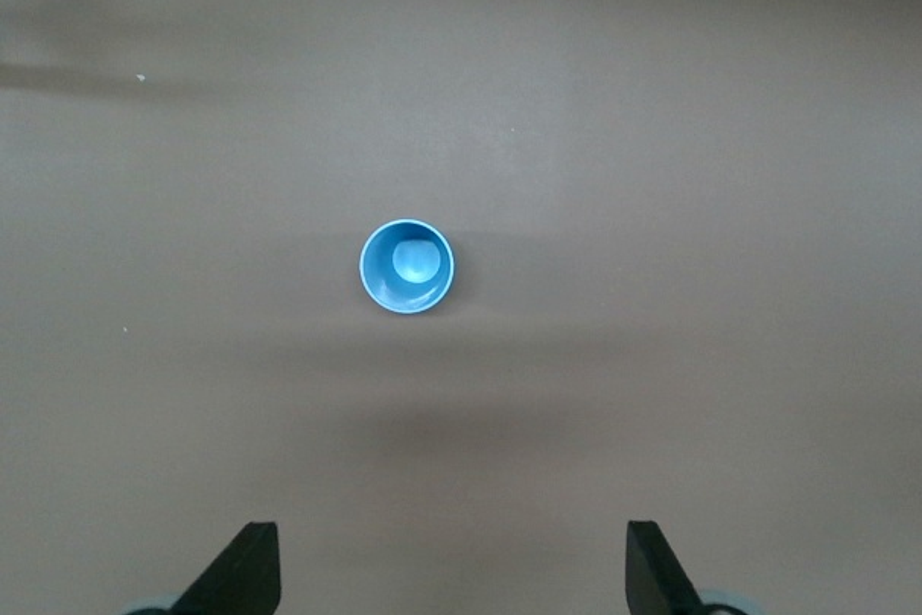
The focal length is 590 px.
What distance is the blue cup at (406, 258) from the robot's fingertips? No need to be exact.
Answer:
~45 centimetres
